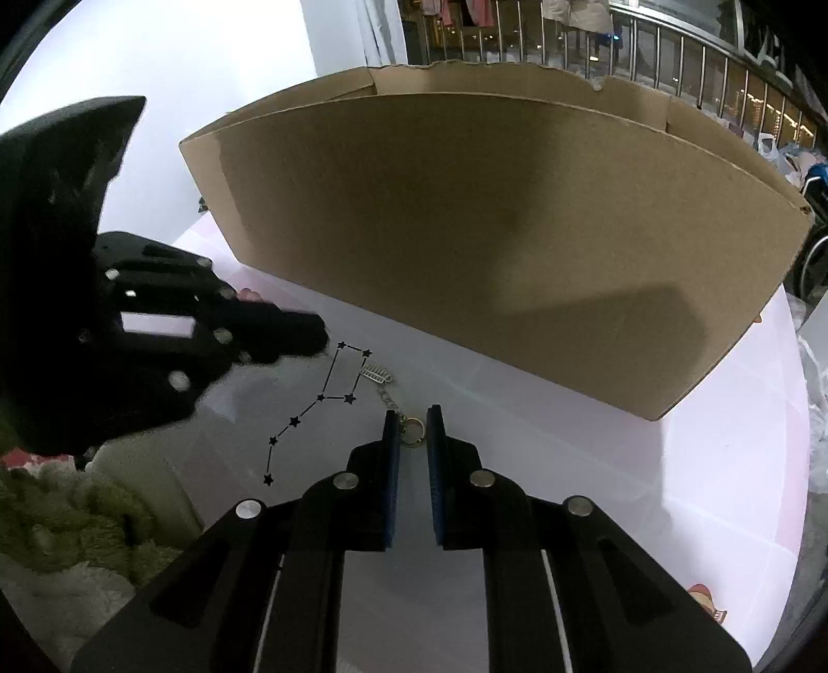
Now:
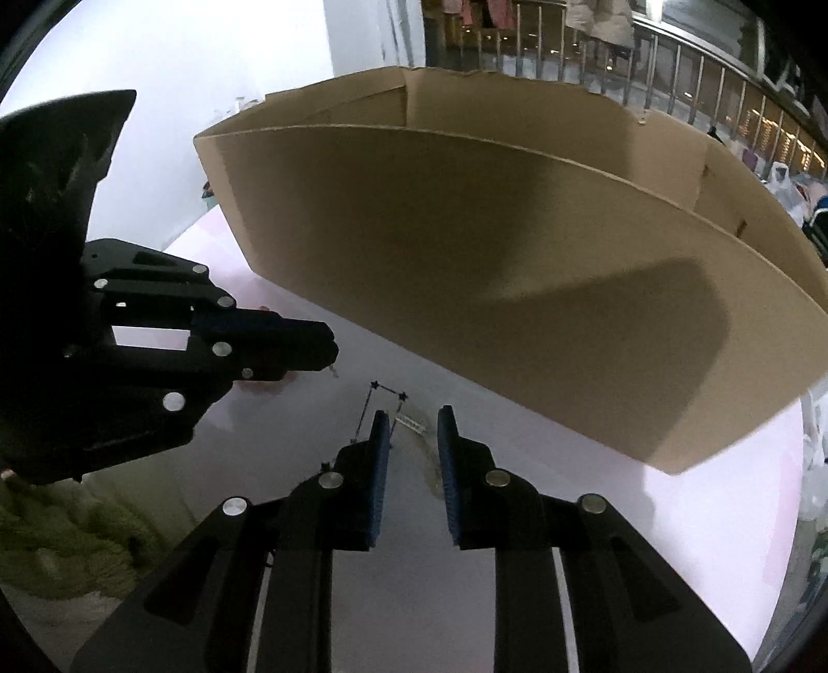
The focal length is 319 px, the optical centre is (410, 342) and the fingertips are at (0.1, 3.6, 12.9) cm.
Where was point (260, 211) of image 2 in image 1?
[246, 204]
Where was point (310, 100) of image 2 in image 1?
[283, 103]
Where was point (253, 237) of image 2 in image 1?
[243, 230]
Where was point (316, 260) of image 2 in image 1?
[305, 248]
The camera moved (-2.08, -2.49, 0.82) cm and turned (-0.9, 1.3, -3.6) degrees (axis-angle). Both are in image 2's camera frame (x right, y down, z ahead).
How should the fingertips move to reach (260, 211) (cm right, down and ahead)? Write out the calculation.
Same point in image 1: (246, 204)
Lens distortion: too large to triangulate
Depth by eye ≈ 14.2 cm
Right of the camera ≈ -7.8 cm
Down from the camera ≈ -6.8 cm
From the fingertips = (right, down, depth) − fingertips = (-7.8, -6.8, 14.2) − (0.1, 3.6, 12.9) = (-7.9, -10.4, 1.3) cm
If I closed now, would that point be between the fingertips? no
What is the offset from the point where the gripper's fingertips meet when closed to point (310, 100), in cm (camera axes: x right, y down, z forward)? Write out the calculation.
Same point in image 1: (283, 103)
Lens distortion: too large to triangulate
Depth by eye ≈ 18.2 cm
Right of the camera ≈ -7.6 cm
Down from the camera ≈ -18.5 cm
From the fingertips = (right, down, depth) − fingertips = (-7.6, -18.5, 18.2) − (0.1, 3.6, 12.9) = (-7.7, -22.1, 5.3) cm
If I closed now, would that point be between the fingertips? no
